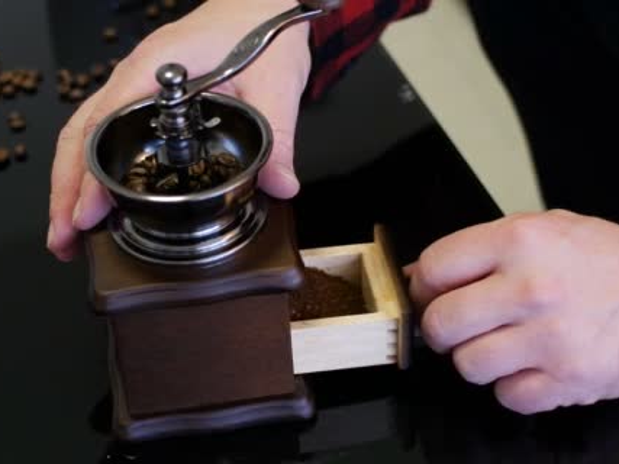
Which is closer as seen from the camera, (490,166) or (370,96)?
(370,96)

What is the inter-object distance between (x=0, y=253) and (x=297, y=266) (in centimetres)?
38

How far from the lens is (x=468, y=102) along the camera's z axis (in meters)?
1.60

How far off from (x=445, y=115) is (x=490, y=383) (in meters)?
0.81

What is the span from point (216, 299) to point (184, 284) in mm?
24

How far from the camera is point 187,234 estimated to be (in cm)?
67

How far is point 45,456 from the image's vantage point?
770mm

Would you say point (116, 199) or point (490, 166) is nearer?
point (116, 199)

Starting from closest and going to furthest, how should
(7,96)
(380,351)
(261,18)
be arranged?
(380,351)
(261,18)
(7,96)

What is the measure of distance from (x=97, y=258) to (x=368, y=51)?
0.59 meters

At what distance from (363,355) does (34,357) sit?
10.8 inches

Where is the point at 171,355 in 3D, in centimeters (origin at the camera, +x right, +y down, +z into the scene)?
(-10, 9, 72)

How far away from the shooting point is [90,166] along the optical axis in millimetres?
658

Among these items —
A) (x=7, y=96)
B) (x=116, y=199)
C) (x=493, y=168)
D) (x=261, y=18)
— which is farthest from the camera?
(x=493, y=168)

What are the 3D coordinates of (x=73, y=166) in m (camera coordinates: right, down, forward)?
(-0.19, -0.05, 0.83)

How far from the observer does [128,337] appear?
70cm

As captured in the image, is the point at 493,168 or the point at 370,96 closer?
the point at 370,96

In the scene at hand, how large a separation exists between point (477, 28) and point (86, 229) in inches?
34.8

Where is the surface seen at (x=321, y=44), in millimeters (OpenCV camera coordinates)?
(12, -192, 1045)

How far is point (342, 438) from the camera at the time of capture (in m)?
0.78

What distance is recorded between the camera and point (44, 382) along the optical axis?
0.82m

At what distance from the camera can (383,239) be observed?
2.65ft

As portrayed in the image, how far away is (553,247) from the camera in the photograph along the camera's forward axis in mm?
781
